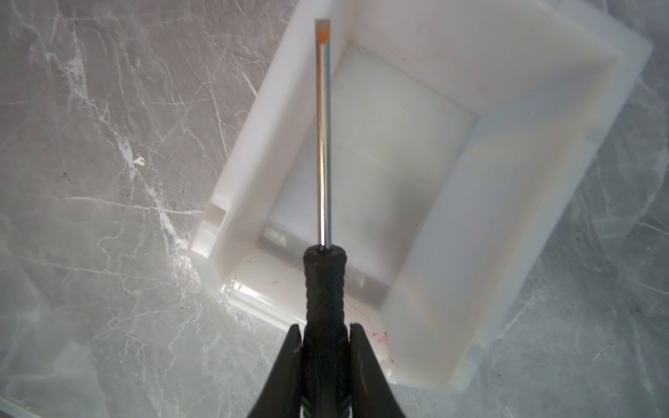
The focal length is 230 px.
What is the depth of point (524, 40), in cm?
9.6
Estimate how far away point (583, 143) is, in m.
0.088
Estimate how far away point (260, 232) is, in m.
0.161
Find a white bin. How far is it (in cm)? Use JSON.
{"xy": [479, 92], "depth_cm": 14.0}
